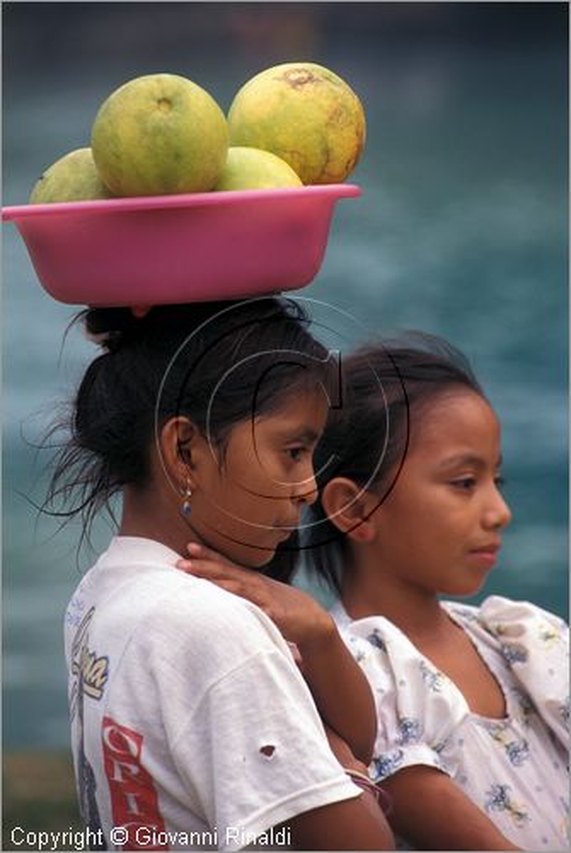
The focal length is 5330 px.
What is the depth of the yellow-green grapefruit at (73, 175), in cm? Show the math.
Opposite edges: (29, 195), (108, 195)
Actual span ≈ 6.7 cm
Span in the image = 108 − 29 = 79 px
Distance from the camera = focal length × actual span ÷ span in the image = 5330 × 6.7 ÷ 79 = 452.0 cm
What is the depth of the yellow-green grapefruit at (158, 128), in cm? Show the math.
Opposite edges: (91, 135), (228, 135)
Actual span ≈ 11.5 cm
Span in the image = 228 − 91 = 137 px
Distance from the camera = focal length × actual span ÷ span in the image = 5330 × 11.5 ÷ 137 = 447.4 cm
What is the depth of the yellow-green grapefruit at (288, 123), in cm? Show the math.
Opposite edges: (227, 121), (366, 121)
Actual span ≈ 11.9 cm
Span in the image = 366 − 227 = 139 px
Distance from the camera = focal length × actual span ÷ span in the image = 5330 × 11.9 ÷ 139 = 456.3 cm
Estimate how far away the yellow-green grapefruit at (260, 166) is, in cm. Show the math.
Opposite edges: (217, 185), (303, 185)
Actual span ≈ 7.2 cm
Span in the image = 303 − 217 = 86 px
Distance from the camera = focal length × actual span ÷ span in the image = 5330 × 7.2 ÷ 86 = 446.2 cm
